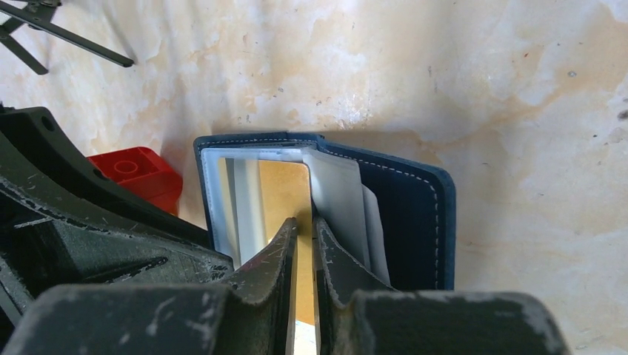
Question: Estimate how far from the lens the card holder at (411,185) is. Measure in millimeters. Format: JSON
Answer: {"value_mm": 113}

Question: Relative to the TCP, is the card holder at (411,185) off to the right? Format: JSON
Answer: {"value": true}

